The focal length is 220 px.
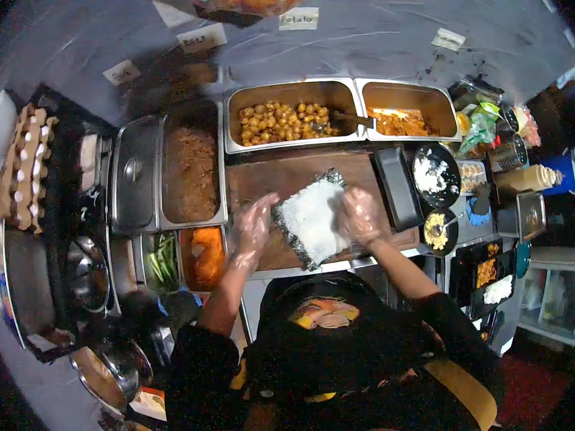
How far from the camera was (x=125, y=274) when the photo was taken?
19.65 inches

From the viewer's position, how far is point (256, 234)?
421 mm

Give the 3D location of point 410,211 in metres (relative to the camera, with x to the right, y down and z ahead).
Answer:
(0.335, -0.009, 0.533)

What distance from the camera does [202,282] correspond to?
1.836 ft

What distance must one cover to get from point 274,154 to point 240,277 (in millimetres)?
334

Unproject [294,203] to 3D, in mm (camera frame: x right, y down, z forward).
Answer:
(17, -31, 555)

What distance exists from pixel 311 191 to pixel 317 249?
0.487ft

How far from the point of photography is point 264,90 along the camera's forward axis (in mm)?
490

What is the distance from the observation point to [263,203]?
0.425m

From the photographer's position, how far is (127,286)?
511 millimetres

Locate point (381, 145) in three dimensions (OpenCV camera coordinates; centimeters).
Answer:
(25.2, -18.5, 52.8)

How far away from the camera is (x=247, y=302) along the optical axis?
114.9cm

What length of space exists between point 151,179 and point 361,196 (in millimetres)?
506

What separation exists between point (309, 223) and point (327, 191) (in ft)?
0.304

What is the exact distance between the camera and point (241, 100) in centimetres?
48.6

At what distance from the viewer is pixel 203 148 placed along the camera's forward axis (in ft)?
1.787

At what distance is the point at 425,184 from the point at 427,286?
0.341m
